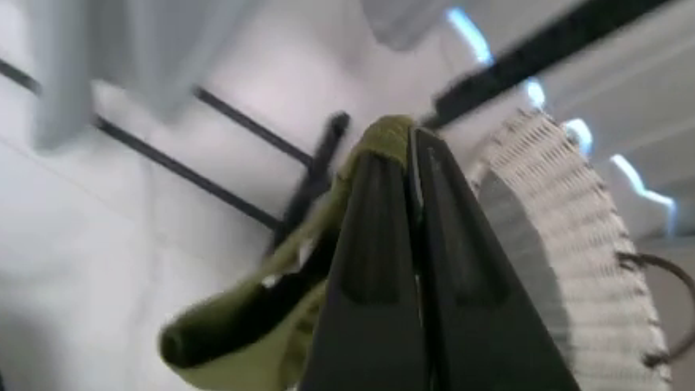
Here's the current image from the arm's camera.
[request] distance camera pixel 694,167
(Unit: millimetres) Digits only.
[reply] 1285
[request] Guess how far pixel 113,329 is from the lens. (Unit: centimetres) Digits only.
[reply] 78.8
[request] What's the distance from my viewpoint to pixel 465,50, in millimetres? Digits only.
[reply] 1307
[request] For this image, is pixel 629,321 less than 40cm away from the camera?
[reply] No.
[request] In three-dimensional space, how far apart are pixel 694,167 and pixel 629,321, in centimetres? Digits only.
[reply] 82.5
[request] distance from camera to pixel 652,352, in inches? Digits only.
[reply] 25.8
